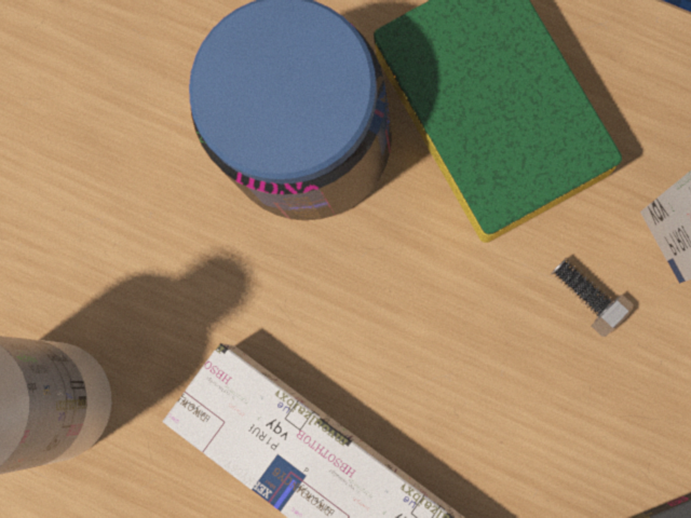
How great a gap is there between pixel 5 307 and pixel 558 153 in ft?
0.938

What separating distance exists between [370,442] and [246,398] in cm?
7.1

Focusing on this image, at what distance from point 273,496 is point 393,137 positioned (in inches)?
7.35

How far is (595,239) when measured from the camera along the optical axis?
1.802 ft

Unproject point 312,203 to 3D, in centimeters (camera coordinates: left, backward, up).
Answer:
(1.5, -50.7, 2.5)

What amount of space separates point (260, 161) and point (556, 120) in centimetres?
14.8

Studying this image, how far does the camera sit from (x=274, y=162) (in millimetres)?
460

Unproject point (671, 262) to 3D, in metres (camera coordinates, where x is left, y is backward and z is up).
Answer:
(-0.157, -0.539, -0.002)

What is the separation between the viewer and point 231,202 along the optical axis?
565mm

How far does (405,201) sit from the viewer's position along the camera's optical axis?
1.832ft

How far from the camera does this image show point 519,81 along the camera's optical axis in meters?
0.523

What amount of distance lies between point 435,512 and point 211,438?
10.8 cm

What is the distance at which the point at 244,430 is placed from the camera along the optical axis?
20.25 inches

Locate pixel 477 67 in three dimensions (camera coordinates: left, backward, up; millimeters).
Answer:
(-62, -525, 90)

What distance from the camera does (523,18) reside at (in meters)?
0.526

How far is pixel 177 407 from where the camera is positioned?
0.518m

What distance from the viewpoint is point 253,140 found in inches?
18.17
